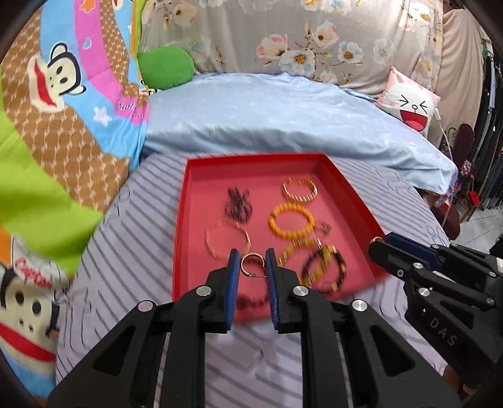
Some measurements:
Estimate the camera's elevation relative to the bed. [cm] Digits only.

20.9

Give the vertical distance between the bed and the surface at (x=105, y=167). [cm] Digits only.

2.2

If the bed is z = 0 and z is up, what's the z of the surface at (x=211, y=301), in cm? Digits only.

13.1

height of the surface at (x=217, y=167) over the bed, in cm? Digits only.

2.8

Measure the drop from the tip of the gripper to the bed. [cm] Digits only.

9.2

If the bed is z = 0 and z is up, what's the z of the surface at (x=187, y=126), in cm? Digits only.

3.7

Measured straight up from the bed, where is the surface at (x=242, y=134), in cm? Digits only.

1.9

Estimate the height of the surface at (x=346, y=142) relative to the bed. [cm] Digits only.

2.1

